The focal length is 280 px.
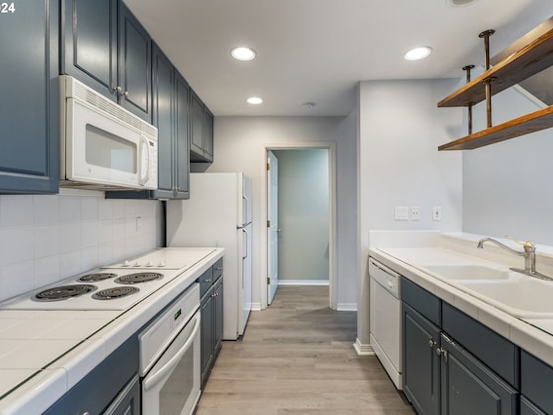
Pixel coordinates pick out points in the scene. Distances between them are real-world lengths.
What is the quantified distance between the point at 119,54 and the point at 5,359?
141cm

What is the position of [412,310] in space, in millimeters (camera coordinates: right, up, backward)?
(815, -616, -1685)

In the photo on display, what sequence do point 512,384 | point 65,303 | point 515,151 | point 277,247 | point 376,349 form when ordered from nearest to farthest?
point 512,384 → point 65,303 → point 376,349 → point 515,151 → point 277,247

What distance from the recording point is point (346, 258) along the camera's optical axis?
343cm

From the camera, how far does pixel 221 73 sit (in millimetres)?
2358

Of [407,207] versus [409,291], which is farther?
[407,207]

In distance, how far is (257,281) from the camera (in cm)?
350

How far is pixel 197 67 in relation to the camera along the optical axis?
2278mm

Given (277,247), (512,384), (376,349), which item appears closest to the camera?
(512,384)

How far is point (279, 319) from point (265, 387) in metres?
1.18

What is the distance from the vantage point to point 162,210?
2.76 m

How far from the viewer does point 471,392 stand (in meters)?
1.14

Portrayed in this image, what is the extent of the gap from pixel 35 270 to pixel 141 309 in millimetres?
662

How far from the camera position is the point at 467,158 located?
2888mm

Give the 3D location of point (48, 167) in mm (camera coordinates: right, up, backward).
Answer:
(-820, 145, -1039)

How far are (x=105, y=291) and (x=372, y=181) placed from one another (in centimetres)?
209

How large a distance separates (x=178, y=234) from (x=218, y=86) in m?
1.42

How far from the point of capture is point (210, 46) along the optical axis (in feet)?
6.41

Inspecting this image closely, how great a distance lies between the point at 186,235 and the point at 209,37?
167 cm

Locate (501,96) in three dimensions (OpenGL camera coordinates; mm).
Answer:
(2290, 1121, -2835)

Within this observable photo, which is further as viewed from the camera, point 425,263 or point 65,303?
point 425,263

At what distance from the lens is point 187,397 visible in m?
1.59

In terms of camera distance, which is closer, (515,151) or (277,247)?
(515,151)
